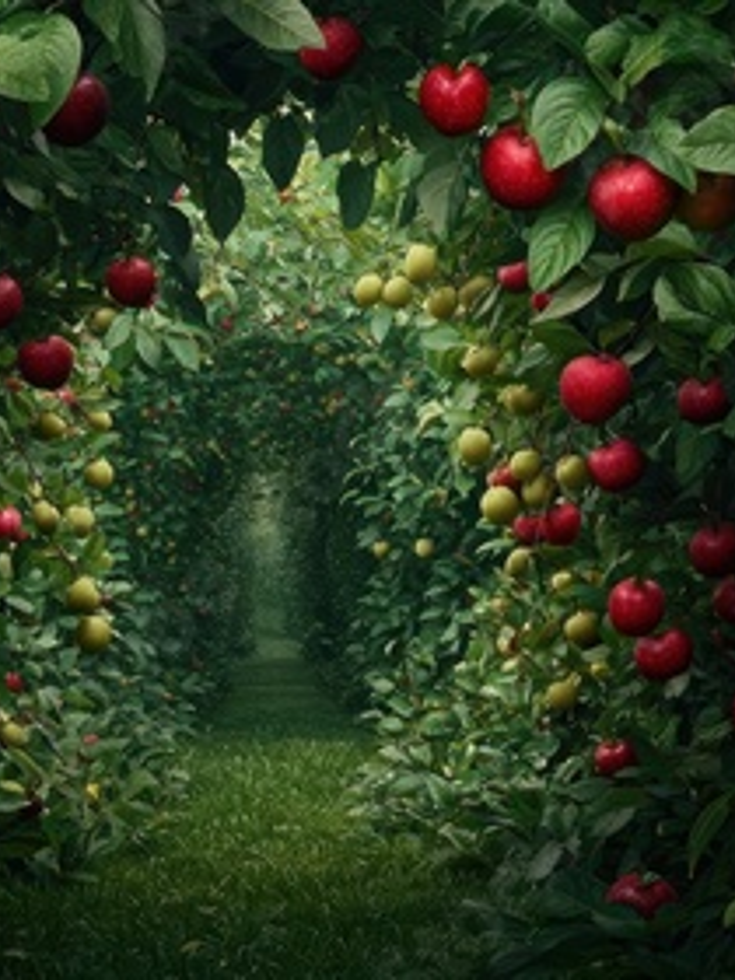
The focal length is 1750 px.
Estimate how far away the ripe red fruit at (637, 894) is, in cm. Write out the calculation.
Edges: (616, 878), (673, 902)
Physical size ≈ 11.7 cm
Size in pixels = √((673 − 616)² + (902 − 878)²) = 62 px
Depth = focal length × physical size ÷ size in pixels = 1750 × 11.7 ÷ 62 = 330.2 cm
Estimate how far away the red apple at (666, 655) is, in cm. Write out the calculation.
Edges: (633, 655), (692, 655)
Physical size ≈ 11.0 cm
Size in pixels = 692 − 633 = 59 px
Depth = focal length × physical size ÷ size in pixels = 1750 × 11.0 ÷ 59 = 326.3 cm
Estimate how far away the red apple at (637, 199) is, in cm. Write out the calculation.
Edges: (587, 198), (677, 198)
Physical size ≈ 12.3 cm
Size in pixels = 677 − 587 = 90 px
Depth = focal length × physical size ÷ size in pixels = 1750 × 12.3 ÷ 90 = 239.2 cm
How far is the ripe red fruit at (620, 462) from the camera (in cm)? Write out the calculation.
Edges: (586, 463), (647, 463)
Physical size ≈ 10.8 cm
Size in pixels = 647 − 586 = 61 px
Depth = focal length × physical size ÷ size in pixels = 1750 × 10.8 ÷ 61 = 309.8 cm
